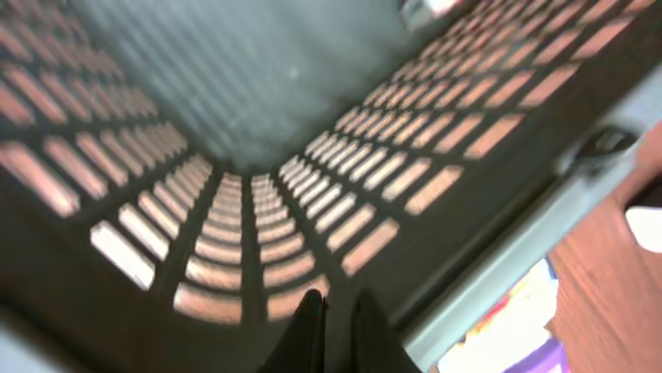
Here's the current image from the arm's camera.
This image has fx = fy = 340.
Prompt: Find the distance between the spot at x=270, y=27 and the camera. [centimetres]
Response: 31.3

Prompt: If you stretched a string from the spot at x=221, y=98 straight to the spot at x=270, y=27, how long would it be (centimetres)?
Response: 8.1

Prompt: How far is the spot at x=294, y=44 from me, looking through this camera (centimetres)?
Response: 32.3

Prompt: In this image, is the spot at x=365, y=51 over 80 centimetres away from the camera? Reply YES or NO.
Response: NO.

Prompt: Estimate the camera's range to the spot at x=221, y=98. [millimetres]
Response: 310

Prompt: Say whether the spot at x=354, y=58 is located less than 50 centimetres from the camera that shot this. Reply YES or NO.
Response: YES.

